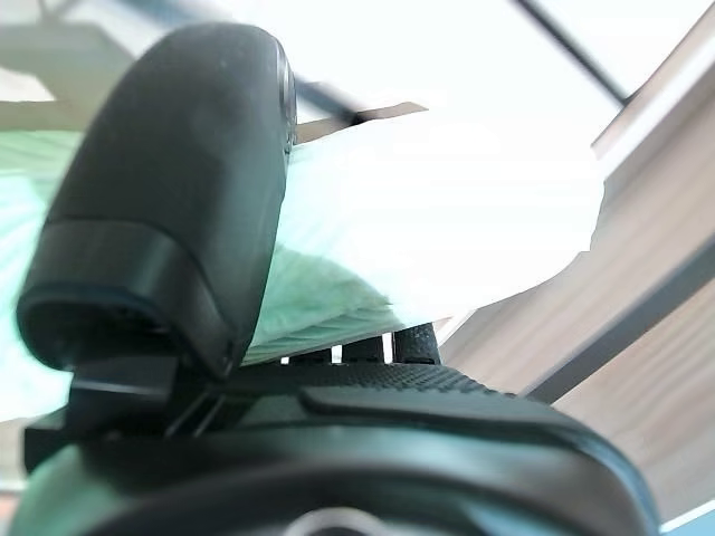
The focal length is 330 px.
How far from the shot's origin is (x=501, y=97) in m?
0.162

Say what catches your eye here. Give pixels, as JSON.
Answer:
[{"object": "pale cabbage", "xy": [447, 223]}]

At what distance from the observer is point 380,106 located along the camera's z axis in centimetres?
15.5

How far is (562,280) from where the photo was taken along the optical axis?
0.190 metres

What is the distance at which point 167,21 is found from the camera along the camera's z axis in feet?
0.413
